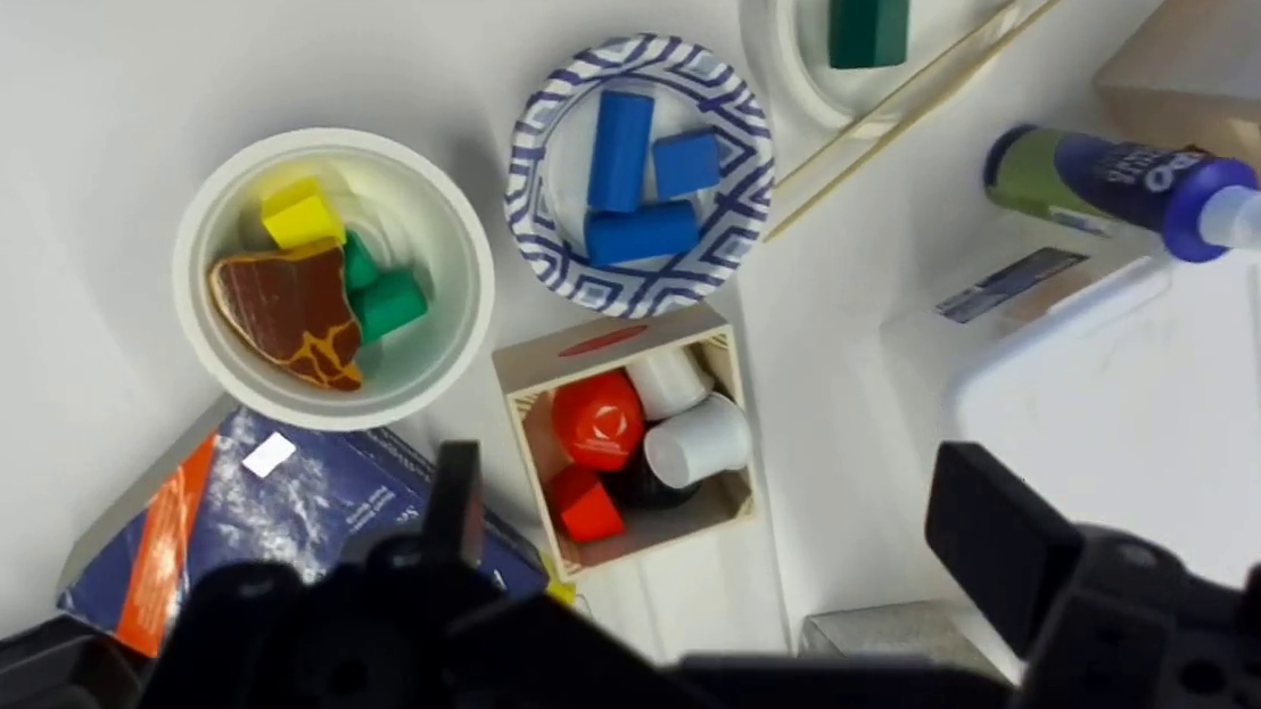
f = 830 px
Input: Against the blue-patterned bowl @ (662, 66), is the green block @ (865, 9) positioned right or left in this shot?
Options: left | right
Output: right
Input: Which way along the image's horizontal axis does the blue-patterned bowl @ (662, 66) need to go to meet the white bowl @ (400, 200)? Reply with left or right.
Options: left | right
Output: left
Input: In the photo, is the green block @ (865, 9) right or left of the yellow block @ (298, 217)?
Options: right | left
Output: right
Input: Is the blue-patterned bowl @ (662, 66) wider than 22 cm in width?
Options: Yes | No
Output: No
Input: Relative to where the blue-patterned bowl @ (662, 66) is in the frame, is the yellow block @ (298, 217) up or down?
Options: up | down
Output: down
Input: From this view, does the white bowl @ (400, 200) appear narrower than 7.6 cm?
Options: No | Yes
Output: No
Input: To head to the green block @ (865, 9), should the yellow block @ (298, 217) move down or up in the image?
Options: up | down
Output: up
